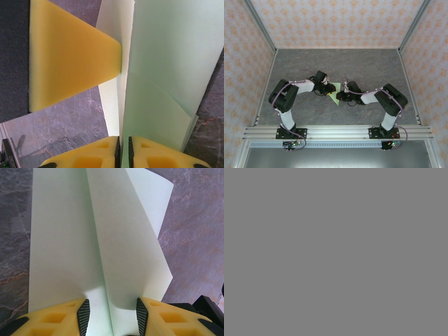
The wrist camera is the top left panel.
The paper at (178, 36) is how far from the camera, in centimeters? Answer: 7.6 centimeters
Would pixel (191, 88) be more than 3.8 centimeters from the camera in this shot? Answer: yes
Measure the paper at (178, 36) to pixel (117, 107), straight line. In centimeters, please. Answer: 5.8 centimeters
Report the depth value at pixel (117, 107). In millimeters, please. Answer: 114 millimeters
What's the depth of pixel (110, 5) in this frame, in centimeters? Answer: 12.1 centimeters
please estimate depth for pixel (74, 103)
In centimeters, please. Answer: 16.6 centimeters
